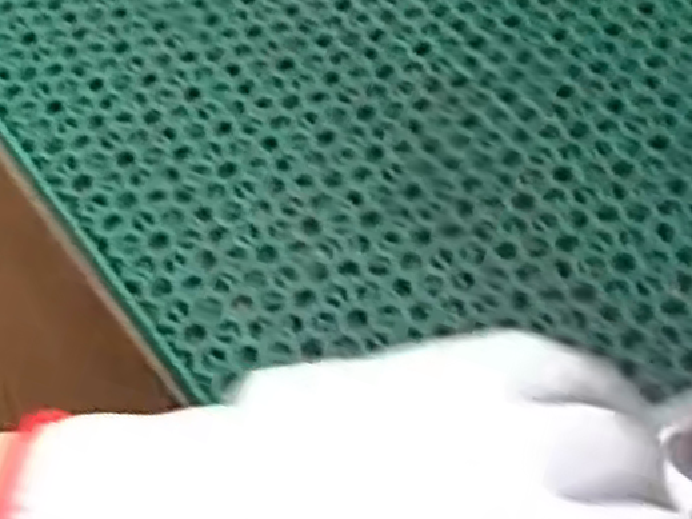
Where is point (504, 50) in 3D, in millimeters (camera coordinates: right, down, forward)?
(67, -91, 458)

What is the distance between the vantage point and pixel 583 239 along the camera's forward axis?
1.363ft

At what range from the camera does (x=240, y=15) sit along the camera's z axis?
18.20 inches

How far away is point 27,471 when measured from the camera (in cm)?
21.8

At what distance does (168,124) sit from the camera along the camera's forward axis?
1.418ft

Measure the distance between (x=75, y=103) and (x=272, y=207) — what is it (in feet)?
0.326

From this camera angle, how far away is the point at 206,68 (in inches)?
17.63

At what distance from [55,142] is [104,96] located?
0.101 feet

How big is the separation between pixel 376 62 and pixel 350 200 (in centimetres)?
7.0

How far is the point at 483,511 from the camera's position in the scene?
207 mm

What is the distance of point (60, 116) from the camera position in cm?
42.9

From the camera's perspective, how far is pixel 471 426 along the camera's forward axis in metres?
0.218

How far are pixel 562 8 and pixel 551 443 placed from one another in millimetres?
298

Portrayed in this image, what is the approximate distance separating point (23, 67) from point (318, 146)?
136mm

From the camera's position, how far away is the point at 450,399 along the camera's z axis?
0.223m

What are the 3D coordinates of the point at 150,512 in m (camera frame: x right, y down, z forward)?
(-0.040, 0.051, 0.212)

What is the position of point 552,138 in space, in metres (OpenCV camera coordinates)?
(0.082, -0.050, 0.436)
